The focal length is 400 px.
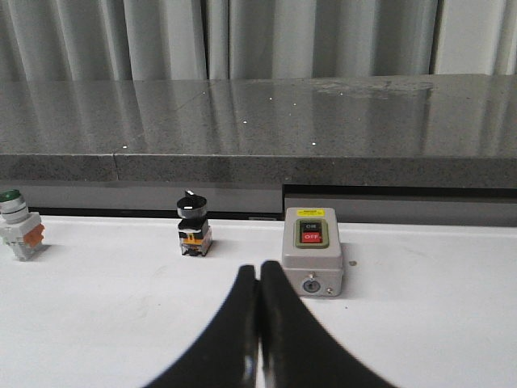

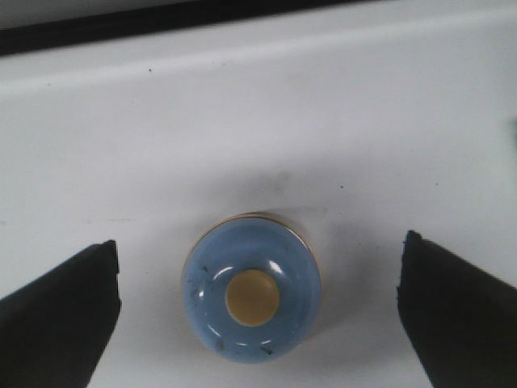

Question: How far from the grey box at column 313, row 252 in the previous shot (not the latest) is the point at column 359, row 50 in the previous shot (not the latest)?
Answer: 32.5 inches.

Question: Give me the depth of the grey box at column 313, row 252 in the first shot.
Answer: 14.9 inches.

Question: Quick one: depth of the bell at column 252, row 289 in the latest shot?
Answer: 6.0 inches.

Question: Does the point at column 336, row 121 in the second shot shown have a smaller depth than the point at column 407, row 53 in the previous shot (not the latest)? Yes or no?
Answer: Yes.

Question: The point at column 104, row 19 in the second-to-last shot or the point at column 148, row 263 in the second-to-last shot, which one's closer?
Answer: The point at column 148, row 263 in the second-to-last shot.

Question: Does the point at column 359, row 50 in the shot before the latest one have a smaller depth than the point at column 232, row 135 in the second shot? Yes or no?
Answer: No.

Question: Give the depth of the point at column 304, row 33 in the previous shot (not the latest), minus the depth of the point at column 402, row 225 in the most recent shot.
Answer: 33.3 inches.

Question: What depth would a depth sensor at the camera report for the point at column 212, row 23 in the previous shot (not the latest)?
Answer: 40.9 inches.

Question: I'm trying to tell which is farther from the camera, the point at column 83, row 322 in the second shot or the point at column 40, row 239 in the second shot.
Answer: The point at column 40, row 239 in the second shot.

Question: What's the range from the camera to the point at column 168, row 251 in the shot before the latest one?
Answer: 19.0 inches.

